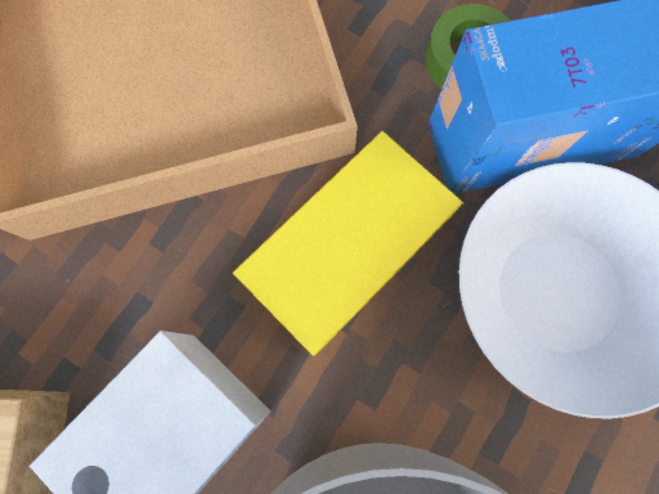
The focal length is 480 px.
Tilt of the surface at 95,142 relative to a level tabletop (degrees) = 0
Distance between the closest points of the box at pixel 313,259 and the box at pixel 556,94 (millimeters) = 8
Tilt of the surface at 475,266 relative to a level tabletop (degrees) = 47
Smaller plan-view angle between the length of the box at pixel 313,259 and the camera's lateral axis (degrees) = 45
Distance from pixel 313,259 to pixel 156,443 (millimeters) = 115
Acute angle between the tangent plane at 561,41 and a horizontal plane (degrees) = 0
